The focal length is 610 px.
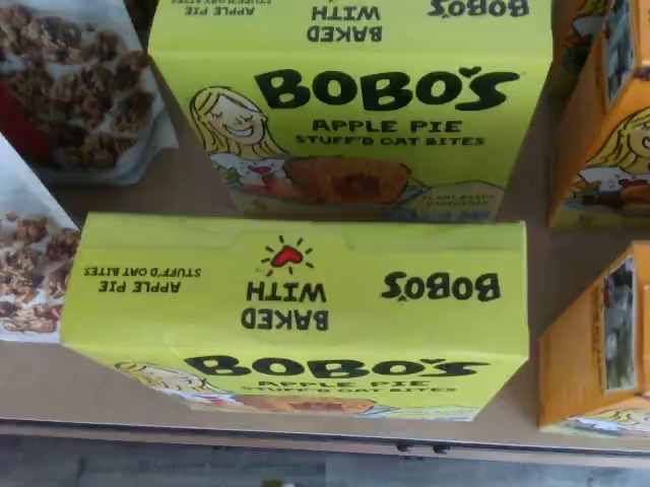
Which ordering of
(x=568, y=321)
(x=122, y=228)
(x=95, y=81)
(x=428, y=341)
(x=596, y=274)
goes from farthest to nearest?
1. (x=596, y=274)
2. (x=95, y=81)
3. (x=568, y=321)
4. (x=122, y=228)
5. (x=428, y=341)

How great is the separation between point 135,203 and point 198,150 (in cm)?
5.2

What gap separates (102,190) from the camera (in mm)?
395

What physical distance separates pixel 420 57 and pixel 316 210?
0.470 feet

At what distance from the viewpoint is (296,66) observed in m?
0.240

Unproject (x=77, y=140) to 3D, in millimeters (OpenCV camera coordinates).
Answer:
(-145, -64, 348)

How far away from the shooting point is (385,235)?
0.207 metres

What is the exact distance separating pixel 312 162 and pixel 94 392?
0.186 metres

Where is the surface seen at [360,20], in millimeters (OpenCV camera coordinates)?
(10, -89, 234)

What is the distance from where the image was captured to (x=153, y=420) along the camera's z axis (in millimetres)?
349

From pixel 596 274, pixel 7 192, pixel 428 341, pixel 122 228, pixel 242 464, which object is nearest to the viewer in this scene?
pixel 428 341

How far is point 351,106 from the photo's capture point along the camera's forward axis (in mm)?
260

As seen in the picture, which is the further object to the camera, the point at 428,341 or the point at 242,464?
the point at 242,464

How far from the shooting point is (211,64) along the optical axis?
0.244 metres

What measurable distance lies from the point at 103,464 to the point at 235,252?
0.999m

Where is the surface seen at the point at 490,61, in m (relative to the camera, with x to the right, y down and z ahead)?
(0.058, -0.072, 0.228)

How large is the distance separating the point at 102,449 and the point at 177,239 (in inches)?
38.99

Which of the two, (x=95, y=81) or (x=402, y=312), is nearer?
(x=402, y=312)

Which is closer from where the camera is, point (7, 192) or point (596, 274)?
point (7, 192)

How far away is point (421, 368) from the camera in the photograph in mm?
210

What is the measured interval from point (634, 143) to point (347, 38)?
0.446 ft

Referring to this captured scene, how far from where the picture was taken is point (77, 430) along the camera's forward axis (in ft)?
1.272

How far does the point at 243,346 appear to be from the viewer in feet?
0.658
